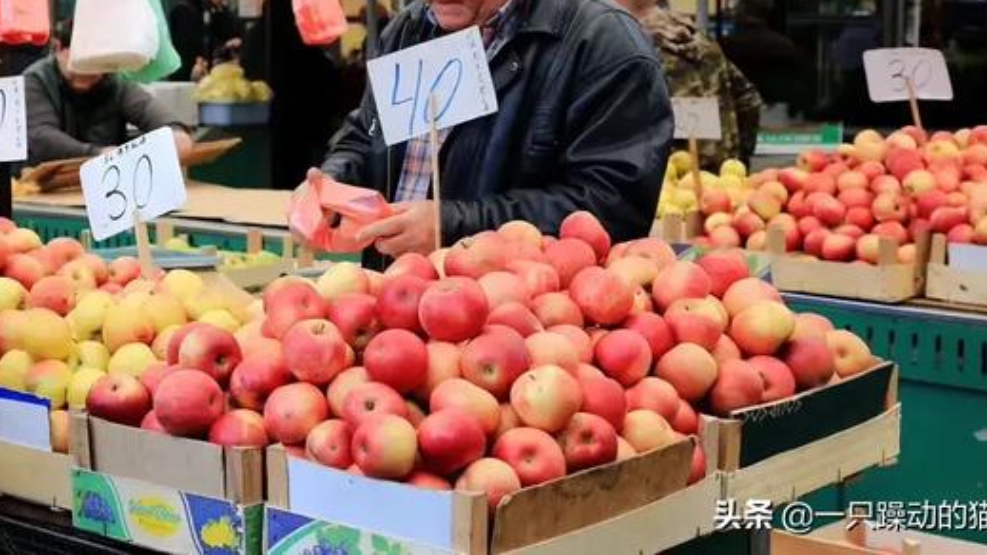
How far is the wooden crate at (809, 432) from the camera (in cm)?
231.4
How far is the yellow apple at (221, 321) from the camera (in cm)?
267.3
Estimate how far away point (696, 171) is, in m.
4.973
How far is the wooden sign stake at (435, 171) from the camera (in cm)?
293.7
